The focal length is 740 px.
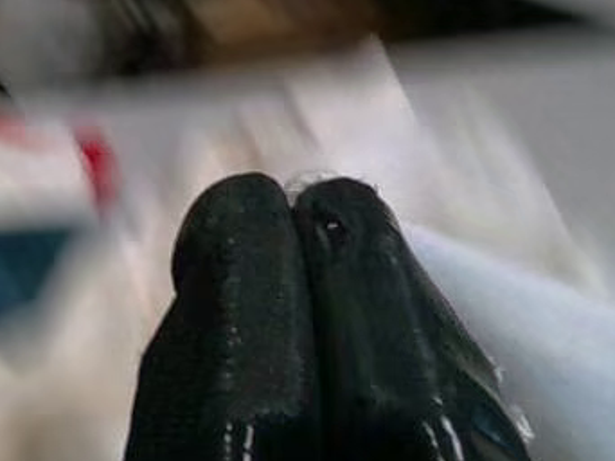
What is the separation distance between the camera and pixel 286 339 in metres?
0.064

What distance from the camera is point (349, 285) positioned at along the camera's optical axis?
71 mm

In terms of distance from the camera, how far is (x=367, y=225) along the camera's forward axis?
8.1 cm

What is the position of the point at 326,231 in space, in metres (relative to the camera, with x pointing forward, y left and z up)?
(0.080, -0.002, 0.000)

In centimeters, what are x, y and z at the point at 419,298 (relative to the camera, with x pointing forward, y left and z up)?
(7.1, -1.0, -0.6)

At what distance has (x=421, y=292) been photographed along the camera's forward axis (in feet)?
0.237

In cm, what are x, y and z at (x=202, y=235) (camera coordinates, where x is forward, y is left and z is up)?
(7.9, 1.2, -0.1)

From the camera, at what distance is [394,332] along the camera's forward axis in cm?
6.6

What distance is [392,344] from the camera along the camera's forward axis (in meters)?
0.065

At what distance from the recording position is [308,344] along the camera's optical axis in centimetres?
6.6

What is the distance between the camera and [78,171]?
0.438 metres

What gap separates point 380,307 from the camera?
0.068 metres
